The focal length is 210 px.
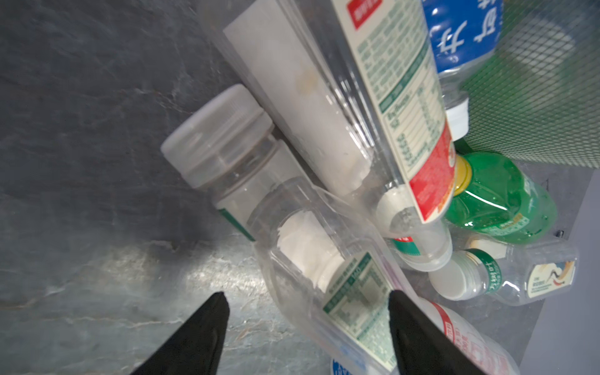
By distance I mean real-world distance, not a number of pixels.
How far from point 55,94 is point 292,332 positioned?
0.177 metres

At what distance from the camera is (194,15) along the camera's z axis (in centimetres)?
9.8

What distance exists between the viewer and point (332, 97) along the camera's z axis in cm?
7.4

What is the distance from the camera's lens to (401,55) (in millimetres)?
69

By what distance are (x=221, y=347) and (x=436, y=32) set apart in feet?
0.534

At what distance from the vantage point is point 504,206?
0.510 ft

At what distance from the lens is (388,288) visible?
97mm

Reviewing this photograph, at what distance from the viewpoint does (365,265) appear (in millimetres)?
88

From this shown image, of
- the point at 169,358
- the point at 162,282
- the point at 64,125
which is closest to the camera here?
the point at 169,358

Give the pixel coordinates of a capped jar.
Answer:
(223,146)

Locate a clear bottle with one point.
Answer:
(324, 259)

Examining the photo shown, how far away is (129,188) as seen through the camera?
0.098m

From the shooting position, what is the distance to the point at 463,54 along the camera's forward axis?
0.099 metres

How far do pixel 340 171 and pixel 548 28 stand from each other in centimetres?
13.3

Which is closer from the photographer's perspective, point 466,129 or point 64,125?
point 64,125

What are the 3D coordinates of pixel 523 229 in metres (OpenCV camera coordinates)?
(0.182, 0.035, 0.173)

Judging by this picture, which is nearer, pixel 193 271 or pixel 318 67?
pixel 318 67

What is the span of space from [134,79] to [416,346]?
148mm

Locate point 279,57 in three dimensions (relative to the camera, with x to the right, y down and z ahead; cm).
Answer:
(-0.8, -4.1, 7.2)
